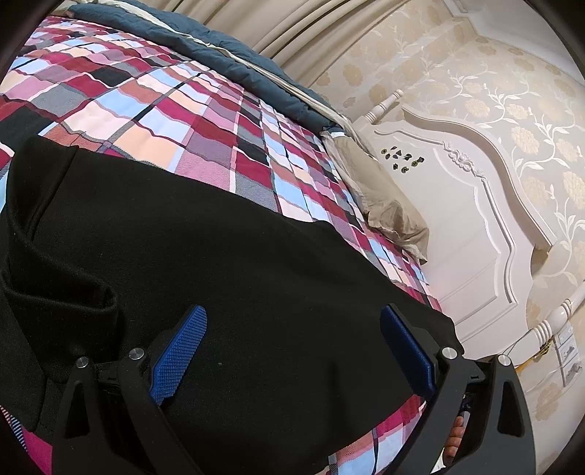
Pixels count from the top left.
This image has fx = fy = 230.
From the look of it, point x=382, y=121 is 49.5 inches from the camera.
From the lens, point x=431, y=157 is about 33.8 inches away.
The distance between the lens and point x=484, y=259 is 22.5 inches.
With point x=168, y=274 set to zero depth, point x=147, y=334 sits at -0.8 inches.
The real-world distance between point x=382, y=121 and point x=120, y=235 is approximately 62.3 inches.
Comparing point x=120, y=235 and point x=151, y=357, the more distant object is point x=120, y=235.
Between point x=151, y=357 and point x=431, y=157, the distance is 45.7 inches.
